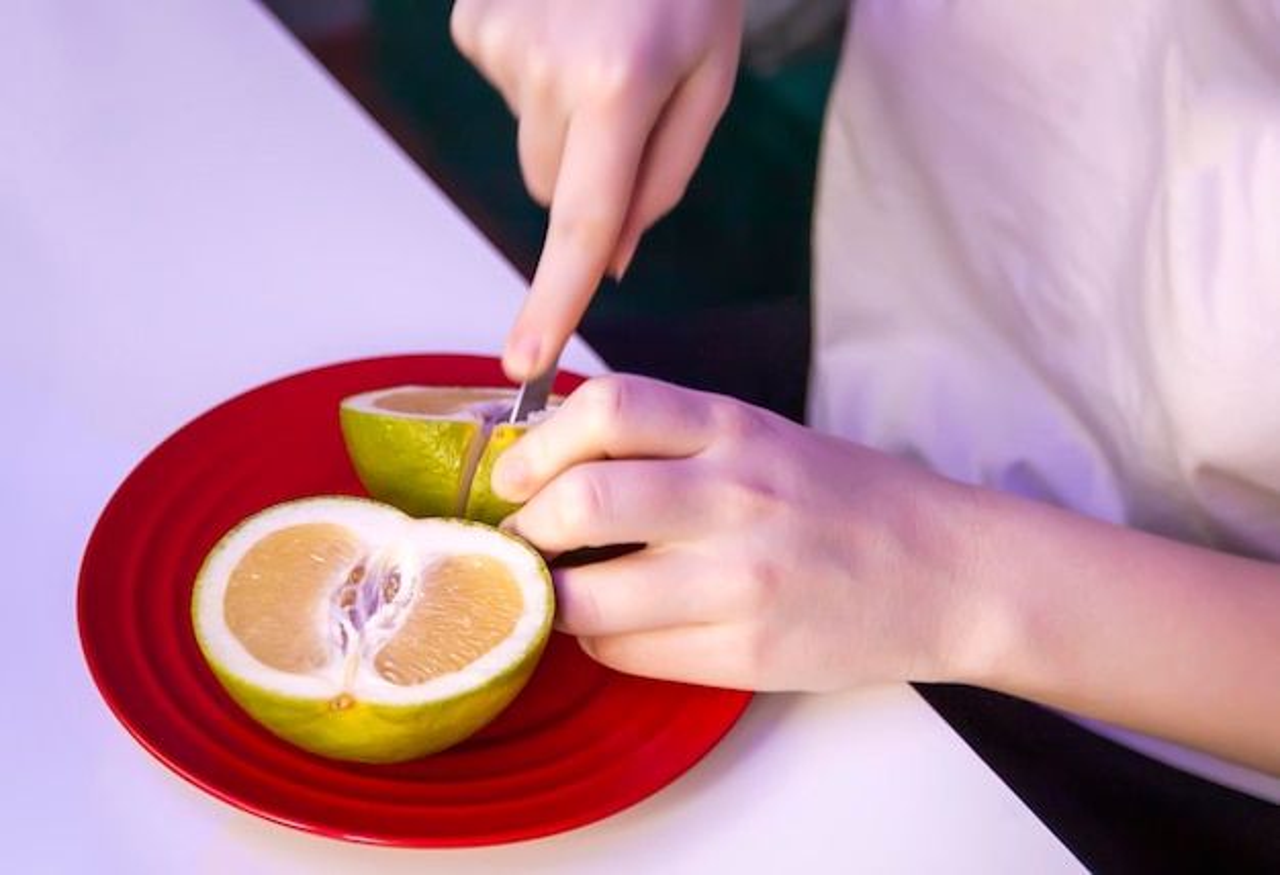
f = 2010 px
Query: Any idea how wide the red plate is?
Result: 175mm
